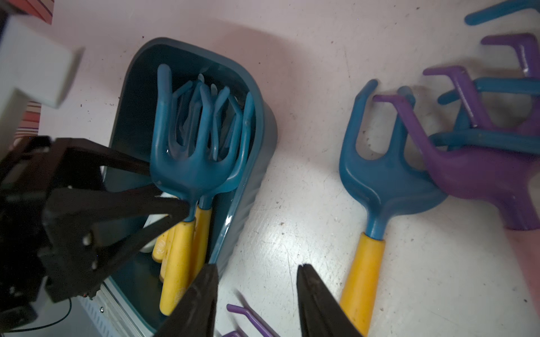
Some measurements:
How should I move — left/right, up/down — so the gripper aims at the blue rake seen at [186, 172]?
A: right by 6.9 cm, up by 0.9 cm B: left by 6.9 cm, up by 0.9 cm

B

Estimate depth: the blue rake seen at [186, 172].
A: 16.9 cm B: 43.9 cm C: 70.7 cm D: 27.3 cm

A

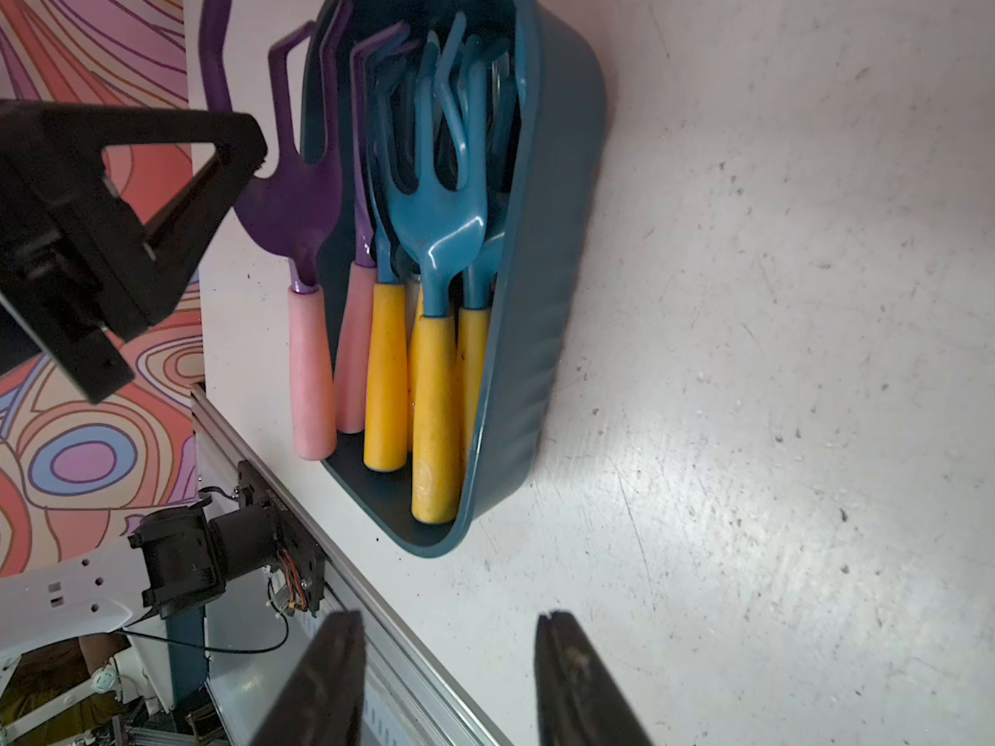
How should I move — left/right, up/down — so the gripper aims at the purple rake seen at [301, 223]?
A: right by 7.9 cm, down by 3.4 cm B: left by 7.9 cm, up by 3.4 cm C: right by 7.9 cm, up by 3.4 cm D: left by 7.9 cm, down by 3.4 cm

B

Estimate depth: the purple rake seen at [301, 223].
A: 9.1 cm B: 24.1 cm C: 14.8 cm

B

